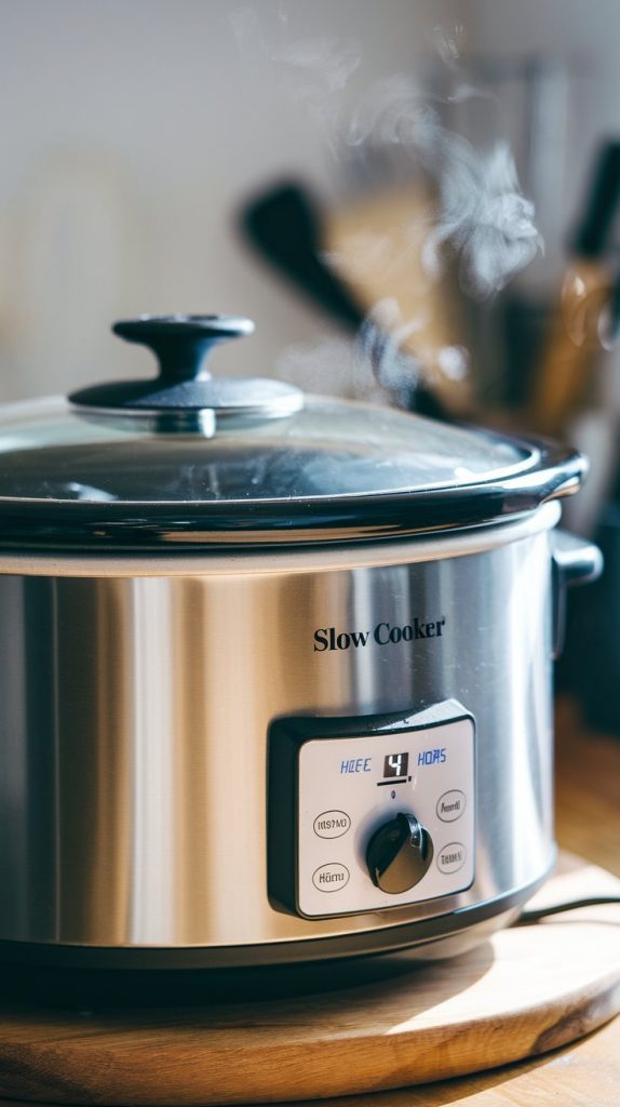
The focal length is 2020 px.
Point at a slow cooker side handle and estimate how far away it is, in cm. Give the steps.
Position in the image: (568, 574)
Edges: (554, 657), (577, 536)
Span in pixels = sqrt((577 - 554)^2 + (657 - 536)^2) = 123 px
True span: about 6.4 cm
Depth = focal length * true span / span in pixels = 2020 * 6.4 / 123 = 105.1 cm
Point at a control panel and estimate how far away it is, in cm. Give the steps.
Position in the image: (371, 811)
Edges: (271, 877), (474, 742)
Span in pixels = sqrt((474 - 271)^2 + (877 - 742)^2) = 244 px
True span: about 10.8 cm
Depth = focal length * true span / span in pixels = 2020 * 10.8 / 244 = 89.4 cm
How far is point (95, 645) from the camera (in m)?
0.875
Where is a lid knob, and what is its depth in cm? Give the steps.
Position in the image: (190, 373)
Edges: (70, 394), (300, 394)
Span in pixels = 300 - 70 = 230 px
True span: about 11.4 cm
Depth = focal length * true span / span in pixels = 2020 * 11.4 / 230 = 100.1 cm
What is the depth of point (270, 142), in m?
1.411
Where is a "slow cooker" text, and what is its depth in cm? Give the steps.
Position in the image: (376, 635)
Edges: (314, 642), (443, 627)
Span in pixels = sqrt((443 - 314)^2 + (642 - 627)^2) = 130 px
True span: about 5.8 cm
Depth = focal length * true span / span in pixels = 2020 * 5.8 / 130 = 90.1 cm
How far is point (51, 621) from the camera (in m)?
0.876
